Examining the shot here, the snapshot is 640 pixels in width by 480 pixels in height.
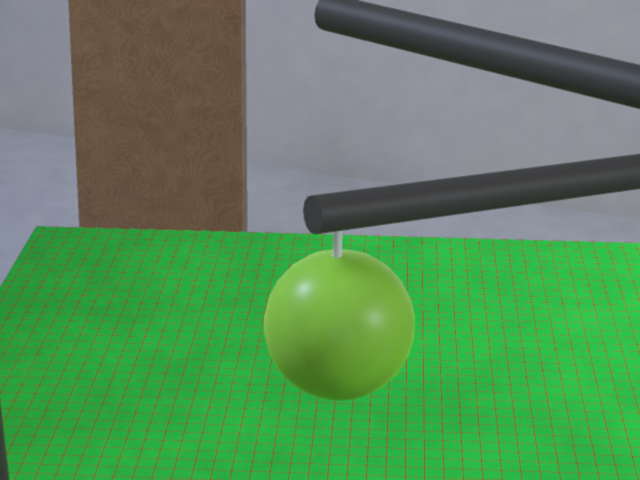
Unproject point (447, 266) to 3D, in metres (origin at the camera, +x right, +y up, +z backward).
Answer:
(0.080, -0.017, -1.030)

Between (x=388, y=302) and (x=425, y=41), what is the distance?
0.143 metres

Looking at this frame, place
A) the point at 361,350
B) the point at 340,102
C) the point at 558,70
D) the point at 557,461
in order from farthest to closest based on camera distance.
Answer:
the point at 340,102
the point at 557,461
the point at 558,70
the point at 361,350

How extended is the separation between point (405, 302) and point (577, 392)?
431 mm

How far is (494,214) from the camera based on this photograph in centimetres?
368.0

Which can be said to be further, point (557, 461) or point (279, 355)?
point (557, 461)

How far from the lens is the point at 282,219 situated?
11.939ft

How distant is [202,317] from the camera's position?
3.132 ft

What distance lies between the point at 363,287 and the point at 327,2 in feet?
0.578

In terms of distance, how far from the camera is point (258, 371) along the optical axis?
2.918ft

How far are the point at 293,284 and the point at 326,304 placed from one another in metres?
0.013

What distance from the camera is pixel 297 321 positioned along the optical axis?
448 mm

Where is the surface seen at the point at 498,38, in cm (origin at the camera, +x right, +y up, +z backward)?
(6.0, 6.7, -54.8)

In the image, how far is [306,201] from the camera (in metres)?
0.451

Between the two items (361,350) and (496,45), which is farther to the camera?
(496,45)

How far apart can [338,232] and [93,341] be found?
19.33 inches

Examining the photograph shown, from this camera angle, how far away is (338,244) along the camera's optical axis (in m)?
0.455

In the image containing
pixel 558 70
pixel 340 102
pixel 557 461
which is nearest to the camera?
pixel 558 70

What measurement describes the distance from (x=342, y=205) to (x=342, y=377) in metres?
0.047

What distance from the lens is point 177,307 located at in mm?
968

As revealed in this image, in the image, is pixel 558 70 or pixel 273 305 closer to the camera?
pixel 273 305

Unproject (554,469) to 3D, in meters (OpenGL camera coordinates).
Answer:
(0.113, -0.111, -0.793)

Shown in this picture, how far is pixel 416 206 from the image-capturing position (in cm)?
45.9
